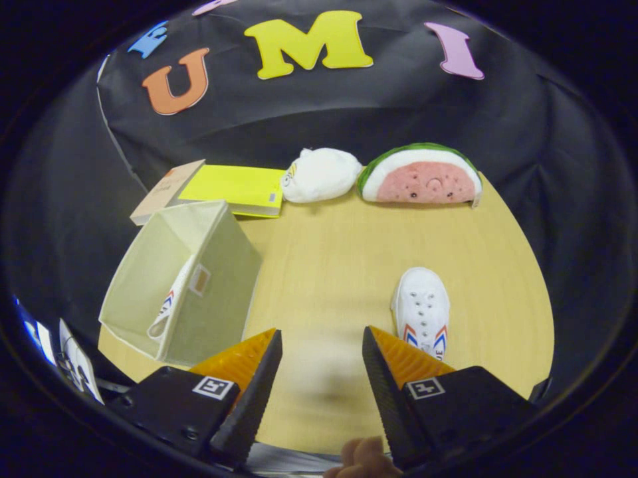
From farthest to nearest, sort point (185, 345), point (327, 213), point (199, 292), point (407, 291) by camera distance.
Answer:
point (327, 213)
point (407, 291)
point (199, 292)
point (185, 345)

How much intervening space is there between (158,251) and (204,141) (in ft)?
1.770

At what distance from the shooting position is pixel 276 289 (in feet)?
1.193

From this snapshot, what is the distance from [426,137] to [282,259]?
641 millimetres

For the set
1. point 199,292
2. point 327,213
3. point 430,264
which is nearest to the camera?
point 199,292

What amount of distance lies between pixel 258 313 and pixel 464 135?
85.5 centimetres

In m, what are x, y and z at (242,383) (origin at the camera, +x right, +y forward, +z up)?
(-0.036, 0.072, -0.077)

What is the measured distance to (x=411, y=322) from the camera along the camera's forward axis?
0.243 metres

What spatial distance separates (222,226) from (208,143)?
1.918 feet

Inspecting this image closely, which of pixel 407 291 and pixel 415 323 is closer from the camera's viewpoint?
pixel 415 323

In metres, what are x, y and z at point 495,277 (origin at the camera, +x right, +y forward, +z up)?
(0.341, 0.302, -0.082)

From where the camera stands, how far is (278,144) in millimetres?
655

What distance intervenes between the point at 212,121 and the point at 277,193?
17.47 inches

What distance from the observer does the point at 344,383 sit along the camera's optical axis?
0.228 m

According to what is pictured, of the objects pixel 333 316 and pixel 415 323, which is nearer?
pixel 415 323

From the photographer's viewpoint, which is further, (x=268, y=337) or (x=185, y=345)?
(x=185, y=345)

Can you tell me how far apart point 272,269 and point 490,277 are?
0.428m

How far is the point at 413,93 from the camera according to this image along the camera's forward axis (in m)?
0.452

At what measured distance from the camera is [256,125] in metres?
0.592

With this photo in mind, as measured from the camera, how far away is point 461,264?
0.342 m

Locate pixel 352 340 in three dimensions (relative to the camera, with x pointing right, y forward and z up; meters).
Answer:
(0.048, 0.278, -0.171)

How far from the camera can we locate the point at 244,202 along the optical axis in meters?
0.462

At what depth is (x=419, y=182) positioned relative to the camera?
40.2cm
